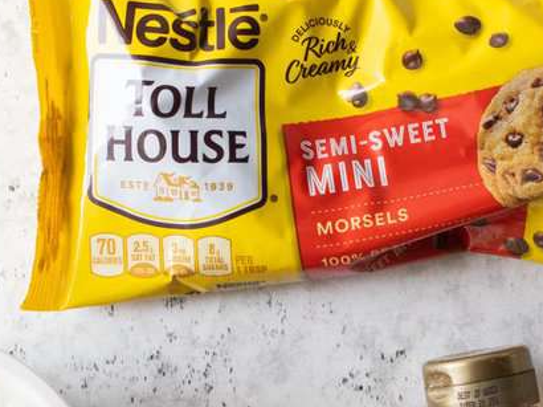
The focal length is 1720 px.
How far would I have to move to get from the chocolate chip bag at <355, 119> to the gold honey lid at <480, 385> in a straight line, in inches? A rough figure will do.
4 inches.
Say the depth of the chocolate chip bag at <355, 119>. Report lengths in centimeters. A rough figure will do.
59 centimeters.
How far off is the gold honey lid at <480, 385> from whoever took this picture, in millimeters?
555 millimeters.
